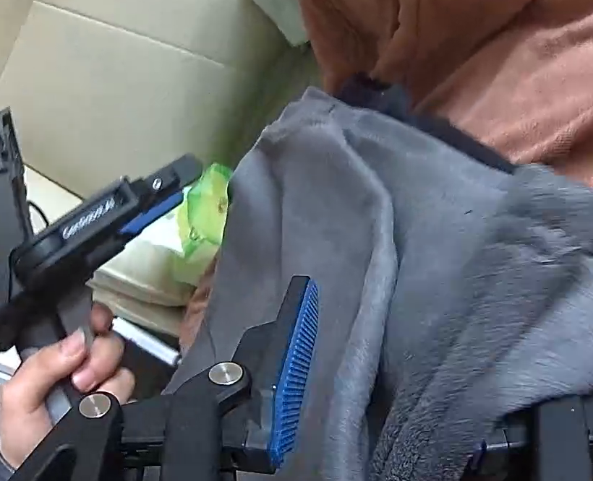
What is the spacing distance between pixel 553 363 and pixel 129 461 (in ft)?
0.300

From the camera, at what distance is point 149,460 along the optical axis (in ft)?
0.275

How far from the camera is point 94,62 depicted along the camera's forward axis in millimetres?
620

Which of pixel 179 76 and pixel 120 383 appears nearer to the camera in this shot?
pixel 120 383

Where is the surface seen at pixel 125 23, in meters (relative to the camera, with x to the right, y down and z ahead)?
(-0.275, -0.315, 0.603)

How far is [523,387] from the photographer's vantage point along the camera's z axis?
0.081 m

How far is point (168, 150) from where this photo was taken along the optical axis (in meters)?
0.683

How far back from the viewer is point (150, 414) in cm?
9.0

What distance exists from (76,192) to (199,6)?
357mm

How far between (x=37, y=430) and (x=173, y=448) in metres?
0.253

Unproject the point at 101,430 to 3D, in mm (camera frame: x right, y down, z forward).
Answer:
(-40, 39, 80)

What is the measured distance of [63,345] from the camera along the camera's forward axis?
0.868ft

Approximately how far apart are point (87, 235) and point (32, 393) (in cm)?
11.6

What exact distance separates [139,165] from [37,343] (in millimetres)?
456

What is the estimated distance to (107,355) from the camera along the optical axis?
28.0cm

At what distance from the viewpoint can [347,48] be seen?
342 millimetres

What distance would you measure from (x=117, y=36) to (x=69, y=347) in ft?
1.717

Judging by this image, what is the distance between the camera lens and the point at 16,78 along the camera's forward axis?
63.0 cm

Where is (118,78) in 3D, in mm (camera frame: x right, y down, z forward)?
(-283, -235, 630)

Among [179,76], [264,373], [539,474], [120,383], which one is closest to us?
[539,474]

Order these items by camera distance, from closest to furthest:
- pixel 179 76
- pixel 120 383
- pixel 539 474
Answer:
1. pixel 539 474
2. pixel 120 383
3. pixel 179 76

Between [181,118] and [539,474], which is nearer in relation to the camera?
[539,474]
